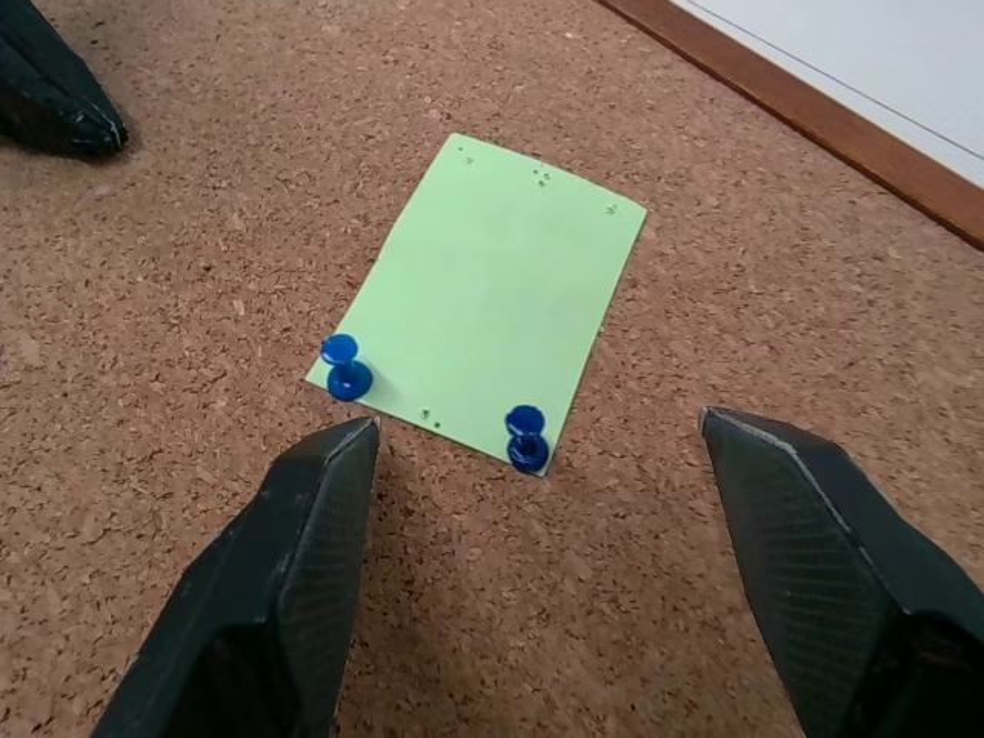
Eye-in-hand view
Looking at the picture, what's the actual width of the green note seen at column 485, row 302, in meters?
0.050

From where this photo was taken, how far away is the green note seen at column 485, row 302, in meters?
0.127

